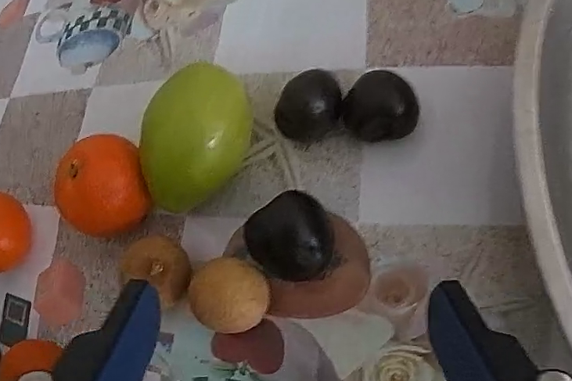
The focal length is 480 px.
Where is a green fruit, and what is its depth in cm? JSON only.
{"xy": [198, 122], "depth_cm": 15.6}
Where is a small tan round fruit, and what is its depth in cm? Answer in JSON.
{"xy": [228, 295], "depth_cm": 14.5}
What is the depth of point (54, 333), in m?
0.177
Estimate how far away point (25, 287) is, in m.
0.190
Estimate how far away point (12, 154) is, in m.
0.223
